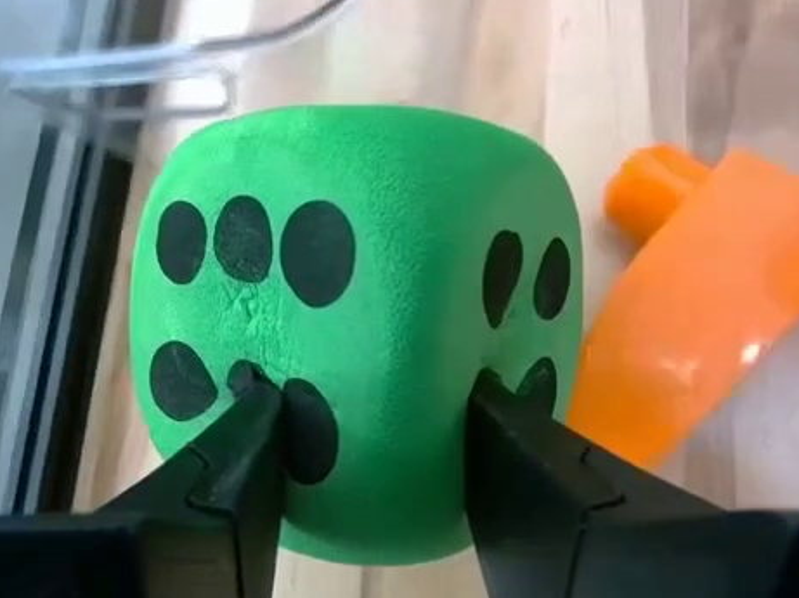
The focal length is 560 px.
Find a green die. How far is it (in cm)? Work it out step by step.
Position in the image: (359, 248)
Opposite edges: (355, 108), (355, 562)
Apparent size = 562 - 108 = 454 px
Real size ~ 7.3 cm
Distance from the camera = focal length * real size / apparent size = 560 * 7.3 / 454 = 9.0 cm
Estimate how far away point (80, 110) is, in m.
0.246
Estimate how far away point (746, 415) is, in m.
0.150
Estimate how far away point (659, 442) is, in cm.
13.2
